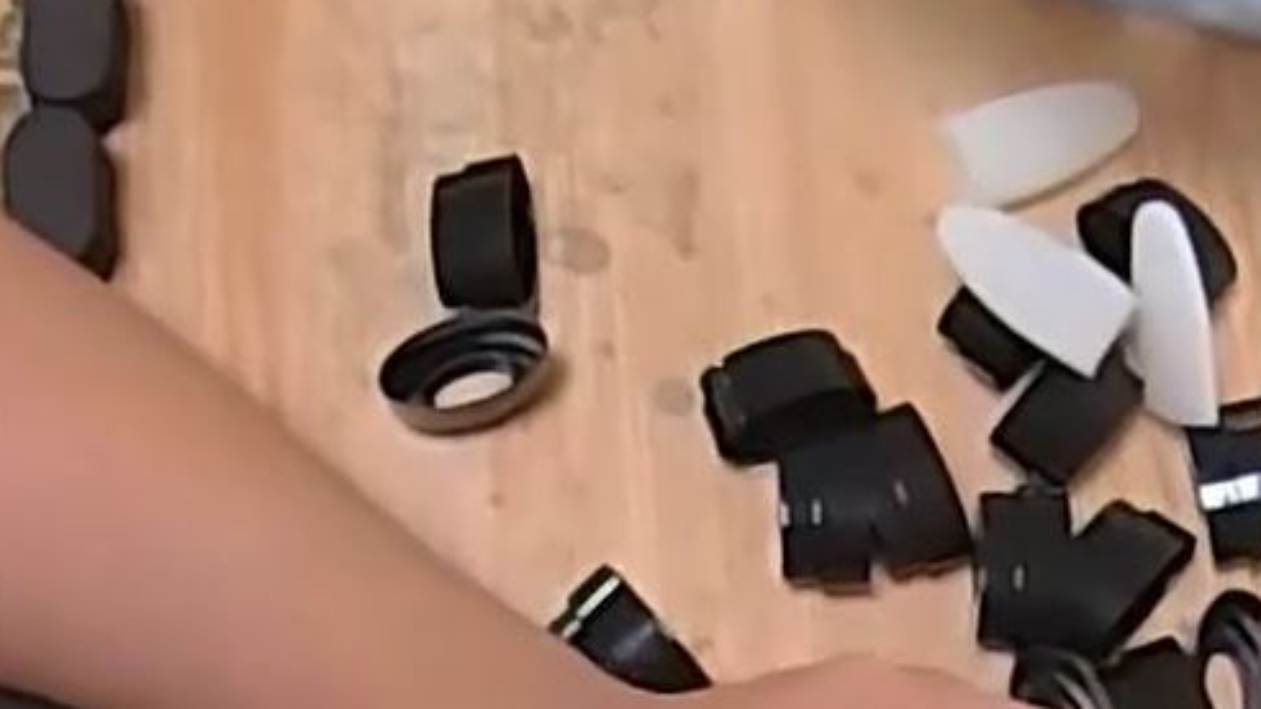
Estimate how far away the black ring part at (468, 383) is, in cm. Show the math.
Edge pixels: (378, 372), (556, 372)
Actual size ≈ 3.7 cm
Size in pixels = 556 - 378 = 178 px
Focal length ≈ 1900 px
Distance from the camera = focal length * actual size / size in pixels = 1900 * 3.7 / 178 = 39.5 cm
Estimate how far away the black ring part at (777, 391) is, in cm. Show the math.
Edge pixels: (709, 433), (858, 362)
Actual size ≈ 3.4 cm
Size in pixels = sqrt((858 - 709)^2 + (433 - 362)^2) = 165 px
Distance from the camera = focal length * actual size / size in pixels = 1900 * 3.4 / 165 = 39.2 cm
